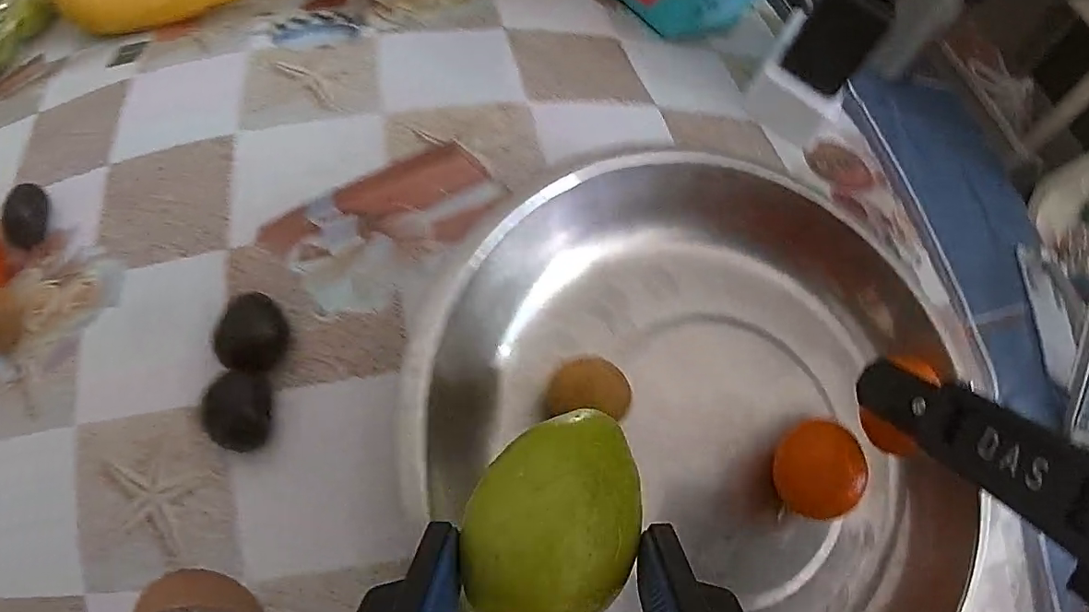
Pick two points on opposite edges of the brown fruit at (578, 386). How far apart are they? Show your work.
Physical size ≈ 2.7 cm
Opposite edges: (548, 384), (631, 390)
Apparent size = √((631 − 548)² + (390 − 384)²) = 83 px
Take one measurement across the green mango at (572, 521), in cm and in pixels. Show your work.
Physical size ≈ 3.7 cm
Opposite edges: (463, 521), (641, 521)
Apparent size = 641 − 463 = 178 px
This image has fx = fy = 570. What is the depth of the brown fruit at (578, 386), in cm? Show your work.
Distance = focal length × physical size ÷ apparent size = 570 × 2.7 ÷ 83 = 18.5 cm
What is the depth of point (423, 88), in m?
0.23
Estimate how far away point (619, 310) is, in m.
0.21
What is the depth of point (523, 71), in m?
0.25
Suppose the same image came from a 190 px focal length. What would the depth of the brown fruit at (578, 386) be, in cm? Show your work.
Distance = focal length × physical size ÷ apparent size = 190 × 2.7 ÷ 83 = 6.2 cm
